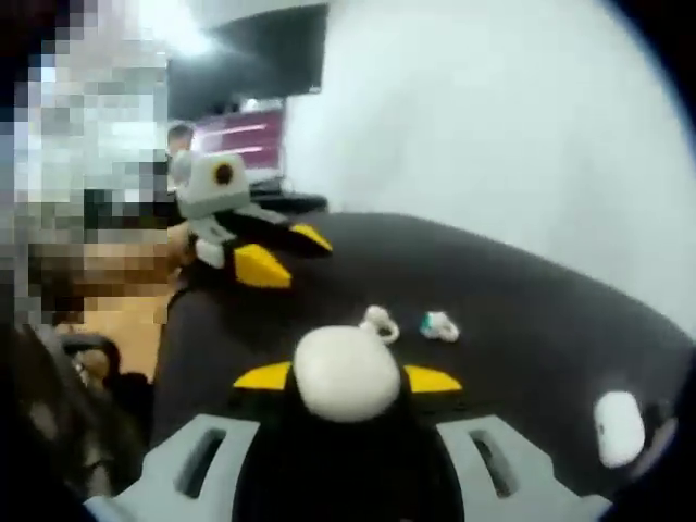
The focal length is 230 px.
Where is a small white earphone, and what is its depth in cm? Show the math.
Location: (377, 321)
Opposite edges: (365, 313), (399, 335)
Size in pixels = sqrt((399 - 365)**2 + (335 - 313)**2) = 40 px
Physical size ~ 2.8 cm
Distance = focal length * physical size / size in pixels = 230 * 2.8 / 40 = 16.1 cm
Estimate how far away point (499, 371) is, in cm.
11.5
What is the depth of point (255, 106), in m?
0.584
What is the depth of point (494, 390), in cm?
10.1
